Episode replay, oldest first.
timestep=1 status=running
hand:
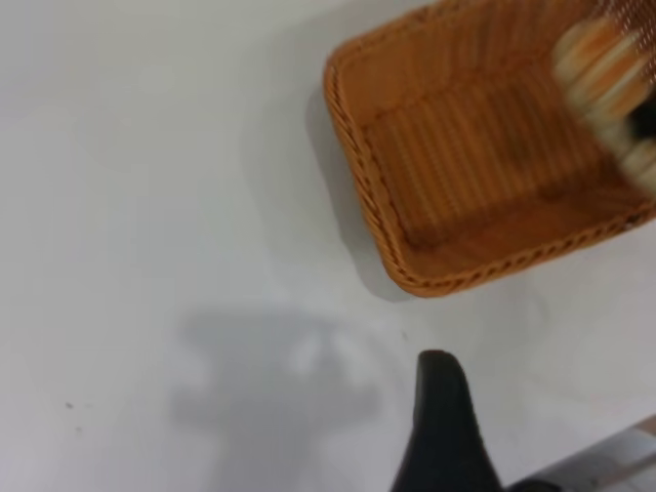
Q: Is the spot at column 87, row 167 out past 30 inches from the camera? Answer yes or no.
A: no
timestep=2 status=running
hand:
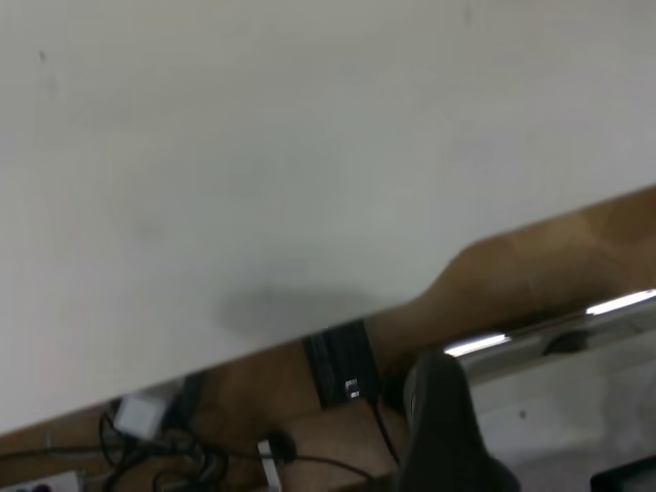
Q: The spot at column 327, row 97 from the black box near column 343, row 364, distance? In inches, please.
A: ~36.3 inches
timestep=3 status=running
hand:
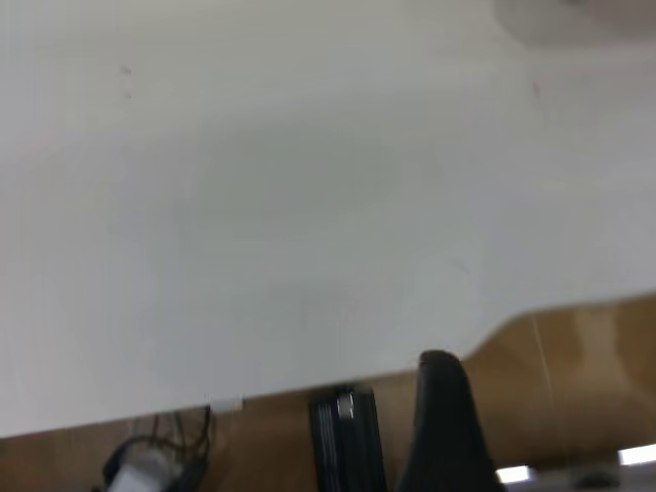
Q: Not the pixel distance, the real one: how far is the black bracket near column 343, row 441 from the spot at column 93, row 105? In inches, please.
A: ~36.3 inches
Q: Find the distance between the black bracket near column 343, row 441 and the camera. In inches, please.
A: ~47.6 inches
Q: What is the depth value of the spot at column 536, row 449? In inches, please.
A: ~51.3 inches
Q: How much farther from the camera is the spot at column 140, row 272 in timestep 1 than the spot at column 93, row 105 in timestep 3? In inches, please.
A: 3.7 inches
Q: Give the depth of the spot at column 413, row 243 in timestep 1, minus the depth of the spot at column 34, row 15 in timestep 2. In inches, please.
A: 4.3 inches
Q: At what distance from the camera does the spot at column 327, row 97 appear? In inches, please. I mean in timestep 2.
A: ~16.7 inches
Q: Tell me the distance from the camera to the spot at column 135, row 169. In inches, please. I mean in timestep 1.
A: ~21.0 inches
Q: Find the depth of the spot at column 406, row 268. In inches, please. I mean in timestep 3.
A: ~16.3 inches
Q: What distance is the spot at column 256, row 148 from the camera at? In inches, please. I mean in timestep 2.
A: ~16.6 inches
